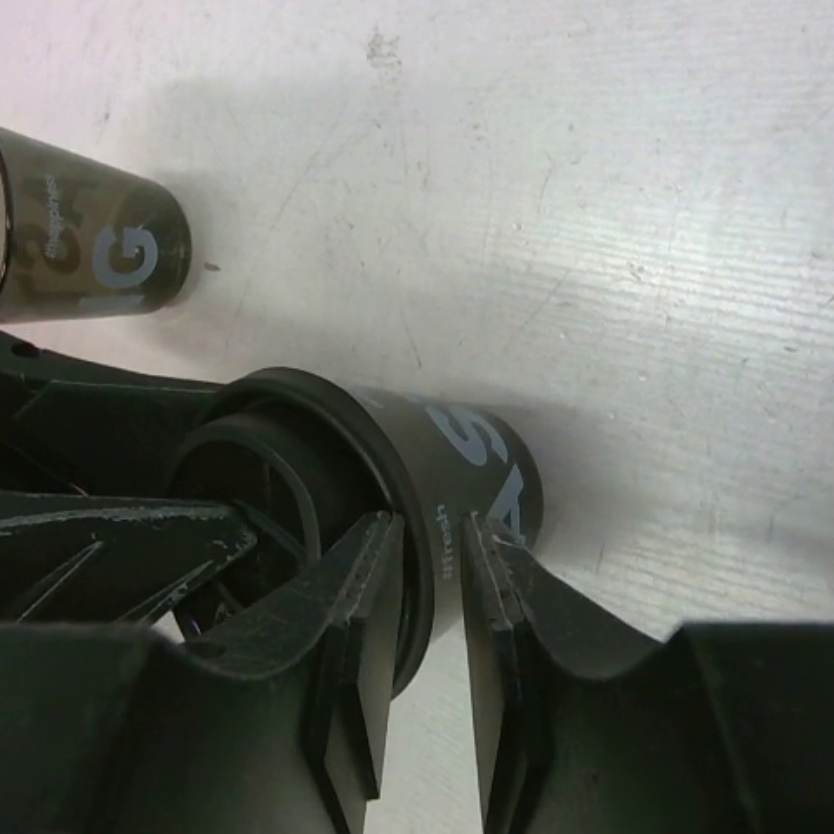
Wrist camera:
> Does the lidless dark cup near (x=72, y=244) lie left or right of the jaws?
Left.
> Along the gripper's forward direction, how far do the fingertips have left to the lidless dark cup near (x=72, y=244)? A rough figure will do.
About 0.14 metres.
